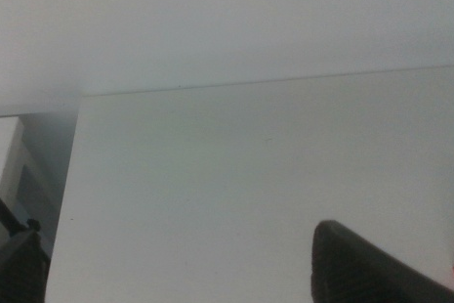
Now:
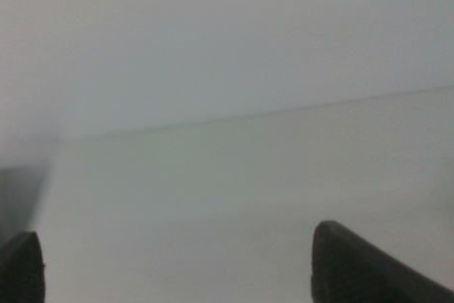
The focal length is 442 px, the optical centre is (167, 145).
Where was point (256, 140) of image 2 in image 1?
[278, 112]
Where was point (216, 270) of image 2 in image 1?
[229, 255]
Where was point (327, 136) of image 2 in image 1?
[349, 114]
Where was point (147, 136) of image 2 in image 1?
[170, 95]
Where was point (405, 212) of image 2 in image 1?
[411, 213]
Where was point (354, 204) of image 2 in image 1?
[364, 199]
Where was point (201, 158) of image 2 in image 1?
[222, 129]
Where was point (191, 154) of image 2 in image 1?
[213, 123]
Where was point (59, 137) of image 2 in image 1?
[81, 90]
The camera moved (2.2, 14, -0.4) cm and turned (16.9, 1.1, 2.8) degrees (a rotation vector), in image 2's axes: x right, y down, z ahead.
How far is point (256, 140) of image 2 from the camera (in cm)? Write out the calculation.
Same point in image 1: (278, 112)
Lens distortion: small
With the camera's turn undone = (278, 112) rotated by (-16.9, -1.1, -2.8) degrees = (273, 238)
Parallax in y = 238 - 140 = 98 px
Pixels from centre = 238 - 145 = 93 px
Depth = (focal length * move down - pixels from centre * move ahead) / parallax = (442 * 14 - 93 * (-0.4)) / 98 = (6188 - (-37.2)) / 98 = 6225.2 / 98 = 63.5 cm
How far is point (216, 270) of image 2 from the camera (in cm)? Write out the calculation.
Same point in image 1: (229, 255)
Lens distortion: small
With the camera's turn undone = (229, 255) rotated by (-16.9, -1.1, -2.8) degrees = (237, 405)
Parallax in y = 405 - 270 = 135 px
Pixels from centre = 405 - 145 = 260 px
Depth = (focal length * move down - pixels from centre * move ahead) / parallax = (442 * 14 - 260 * (-0.4)) / 135 = (6188 - (-104)) / 135 = 6292 / 135 = 46.6 cm
